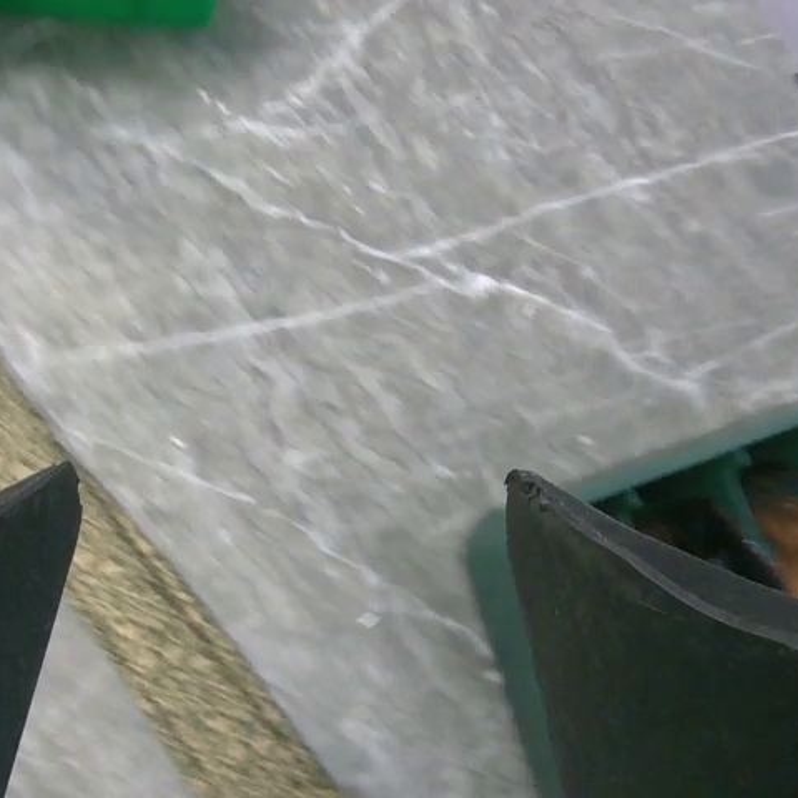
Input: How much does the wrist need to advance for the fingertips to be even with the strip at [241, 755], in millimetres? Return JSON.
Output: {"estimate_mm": 7}
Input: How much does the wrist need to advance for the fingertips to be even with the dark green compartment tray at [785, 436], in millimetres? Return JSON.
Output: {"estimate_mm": 134}
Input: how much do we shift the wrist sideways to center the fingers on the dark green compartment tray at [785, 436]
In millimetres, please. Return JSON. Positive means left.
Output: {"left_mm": -239}
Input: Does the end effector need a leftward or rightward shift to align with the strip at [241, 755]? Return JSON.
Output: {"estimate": "left"}
